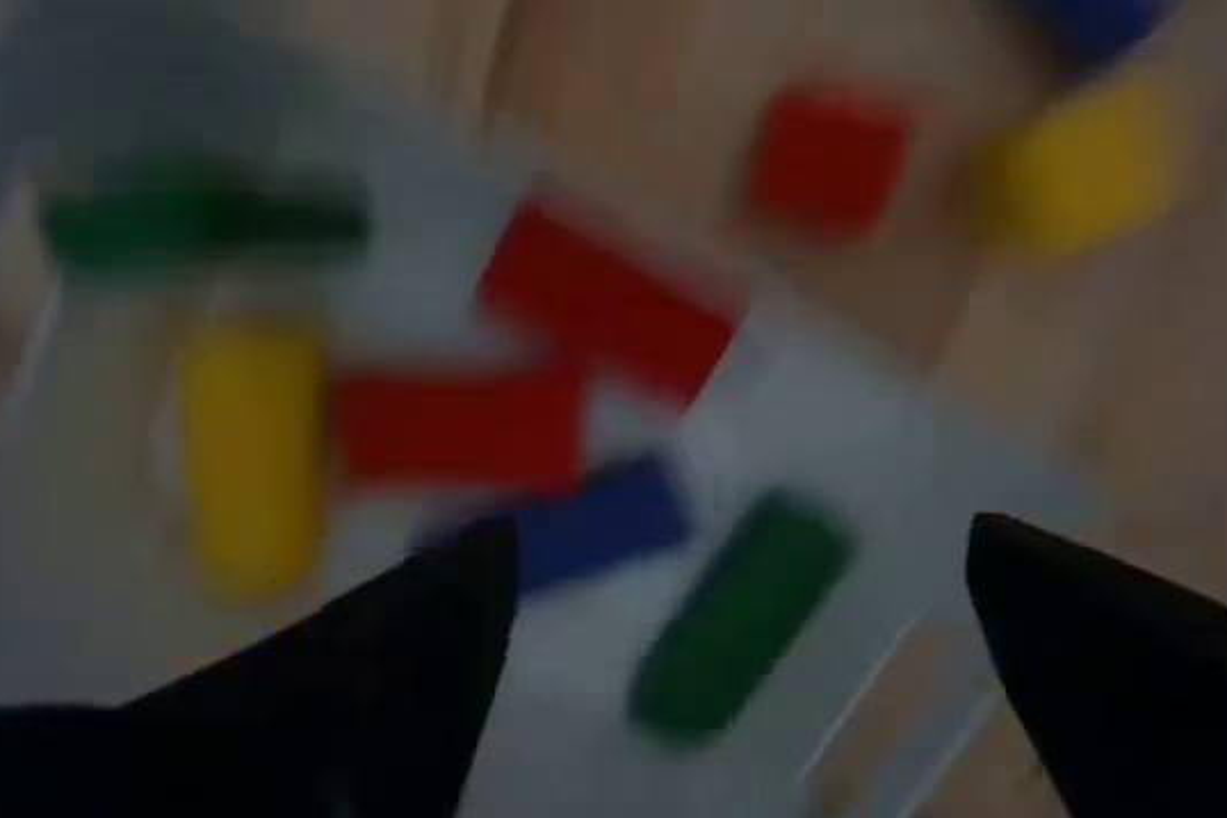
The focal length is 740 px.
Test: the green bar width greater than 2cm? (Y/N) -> Y
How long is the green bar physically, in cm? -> 8.3cm
